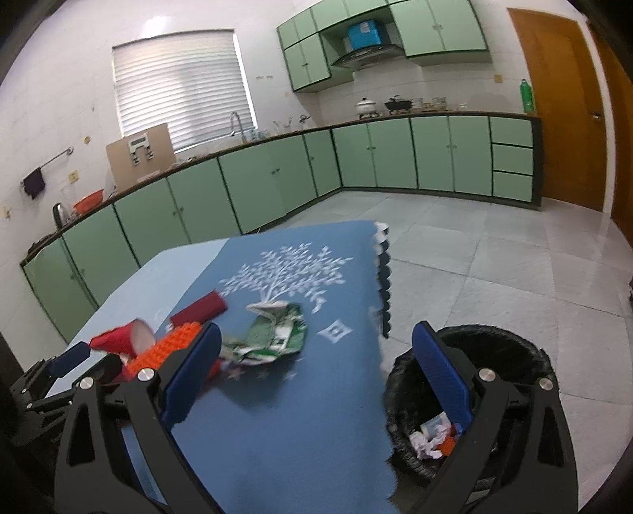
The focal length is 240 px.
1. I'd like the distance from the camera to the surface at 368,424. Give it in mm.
153 mm
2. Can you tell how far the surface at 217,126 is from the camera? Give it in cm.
199.7 cm
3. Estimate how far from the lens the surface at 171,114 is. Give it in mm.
1636 mm
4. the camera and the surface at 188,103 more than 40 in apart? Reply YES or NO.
YES
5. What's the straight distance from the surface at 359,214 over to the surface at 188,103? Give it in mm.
1937 mm
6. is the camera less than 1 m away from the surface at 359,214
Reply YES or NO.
NO
